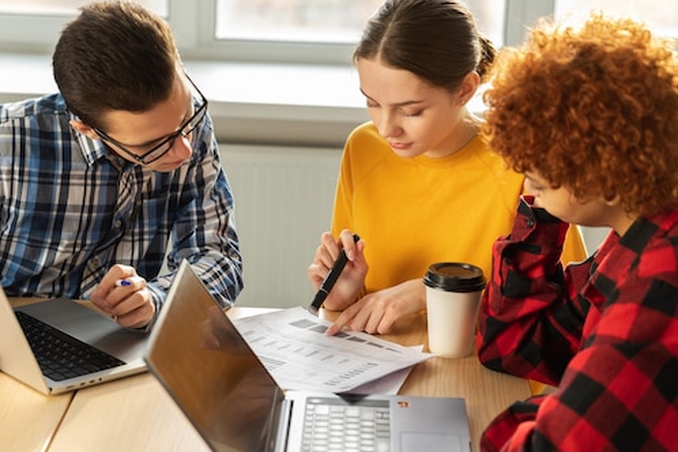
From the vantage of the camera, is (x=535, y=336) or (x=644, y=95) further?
(x=535, y=336)

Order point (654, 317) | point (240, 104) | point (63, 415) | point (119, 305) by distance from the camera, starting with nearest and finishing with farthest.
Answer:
point (654, 317) → point (63, 415) → point (119, 305) → point (240, 104)

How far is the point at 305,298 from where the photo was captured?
2.88 metres

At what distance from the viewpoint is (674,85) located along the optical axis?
1141mm

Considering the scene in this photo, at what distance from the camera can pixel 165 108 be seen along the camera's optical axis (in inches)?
65.6

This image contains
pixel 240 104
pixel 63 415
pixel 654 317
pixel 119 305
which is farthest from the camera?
pixel 240 104

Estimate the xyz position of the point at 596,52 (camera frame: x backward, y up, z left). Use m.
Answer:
(-1.15, 0.18, -0.27)

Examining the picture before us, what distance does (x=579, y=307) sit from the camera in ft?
4.87

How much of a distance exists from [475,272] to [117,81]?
0.58 metres

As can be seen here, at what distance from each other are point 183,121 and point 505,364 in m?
0.62

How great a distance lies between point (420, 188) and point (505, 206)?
0.51ft

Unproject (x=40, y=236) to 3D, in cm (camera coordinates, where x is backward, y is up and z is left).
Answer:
(-185, -2, 50)

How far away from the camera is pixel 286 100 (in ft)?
8.66

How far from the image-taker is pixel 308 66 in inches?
118

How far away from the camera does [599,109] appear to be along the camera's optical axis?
112 centimetres

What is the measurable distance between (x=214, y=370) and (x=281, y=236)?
1.62 m

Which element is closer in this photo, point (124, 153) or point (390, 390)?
point (390, 390)

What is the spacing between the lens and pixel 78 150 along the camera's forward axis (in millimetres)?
1836

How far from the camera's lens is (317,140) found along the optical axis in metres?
2.76

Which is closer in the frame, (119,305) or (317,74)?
(119,305)

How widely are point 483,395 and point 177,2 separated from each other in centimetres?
180

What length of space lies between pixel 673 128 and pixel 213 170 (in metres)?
0.99

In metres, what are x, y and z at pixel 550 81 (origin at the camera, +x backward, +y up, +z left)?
(-1.15, 0.15, -0.22)
